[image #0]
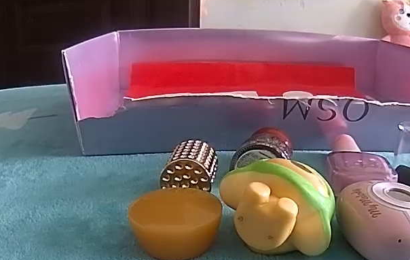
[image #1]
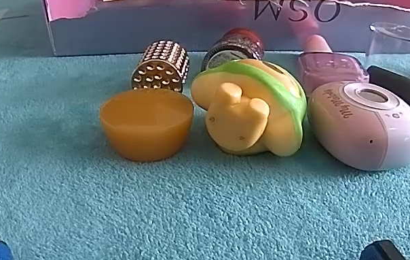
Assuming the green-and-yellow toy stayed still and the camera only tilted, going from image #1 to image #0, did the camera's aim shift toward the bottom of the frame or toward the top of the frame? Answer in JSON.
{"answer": "toward the top of the frame"}
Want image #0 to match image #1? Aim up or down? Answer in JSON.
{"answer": "down"}
